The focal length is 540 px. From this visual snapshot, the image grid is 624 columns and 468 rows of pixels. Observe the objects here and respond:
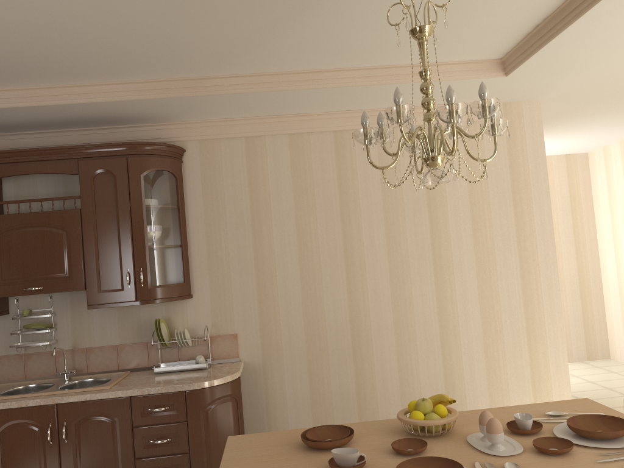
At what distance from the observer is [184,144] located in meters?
3.74

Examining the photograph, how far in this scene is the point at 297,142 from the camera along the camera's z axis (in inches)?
150

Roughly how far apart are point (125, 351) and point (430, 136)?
2.65m

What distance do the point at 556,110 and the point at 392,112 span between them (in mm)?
3126

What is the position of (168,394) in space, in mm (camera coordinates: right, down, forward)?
(-813, 910, 3063)

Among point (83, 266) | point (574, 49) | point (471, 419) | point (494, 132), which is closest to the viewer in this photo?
point (494, 132)

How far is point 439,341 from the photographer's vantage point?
379 centimetres

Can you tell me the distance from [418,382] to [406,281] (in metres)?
0.71

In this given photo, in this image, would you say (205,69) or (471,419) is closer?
(471,419)

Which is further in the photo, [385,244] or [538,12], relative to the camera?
[385,244]

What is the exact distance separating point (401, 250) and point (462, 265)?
1.48 feet

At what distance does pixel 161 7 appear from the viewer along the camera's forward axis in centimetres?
229

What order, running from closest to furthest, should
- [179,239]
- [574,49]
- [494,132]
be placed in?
[494,132] < [574,49] < [179,239]

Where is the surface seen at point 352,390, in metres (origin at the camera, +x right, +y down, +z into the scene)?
(0.28, 1.08, 3.73)

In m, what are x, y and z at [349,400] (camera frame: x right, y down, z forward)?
(0.26, 1.14, 3.73)

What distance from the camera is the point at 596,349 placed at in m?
6.46

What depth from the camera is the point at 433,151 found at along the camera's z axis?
6.38ft

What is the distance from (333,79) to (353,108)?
0.53m

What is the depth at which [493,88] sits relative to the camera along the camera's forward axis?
3553 millimetres

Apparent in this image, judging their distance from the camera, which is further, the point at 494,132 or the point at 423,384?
the point at 423,384

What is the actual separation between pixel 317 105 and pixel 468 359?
2048mm

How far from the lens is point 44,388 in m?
3.45

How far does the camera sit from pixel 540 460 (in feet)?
5.68
